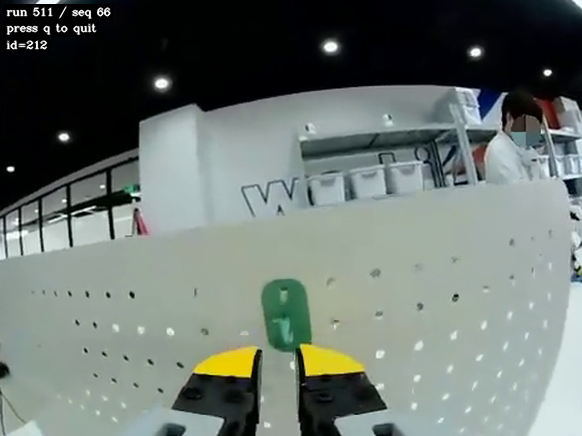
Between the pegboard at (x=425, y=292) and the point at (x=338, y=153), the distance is 2.47 m.
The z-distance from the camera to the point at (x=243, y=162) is 2.66 m.
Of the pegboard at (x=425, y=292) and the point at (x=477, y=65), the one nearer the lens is the pegboard at (x=425, y=292).
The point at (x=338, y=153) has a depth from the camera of 2.49 m.
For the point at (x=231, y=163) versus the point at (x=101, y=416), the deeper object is the point at (x=231, y=163).
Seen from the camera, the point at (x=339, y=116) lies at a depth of 2.63 m.
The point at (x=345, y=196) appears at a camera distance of 2.14 m.
